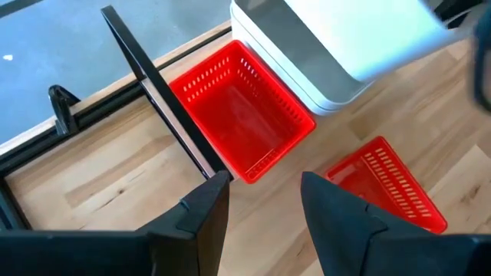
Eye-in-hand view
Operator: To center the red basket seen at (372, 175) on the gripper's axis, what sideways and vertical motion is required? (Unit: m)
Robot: right by 0.191; down by 0.134
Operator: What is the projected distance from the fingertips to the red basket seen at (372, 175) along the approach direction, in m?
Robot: 0.261
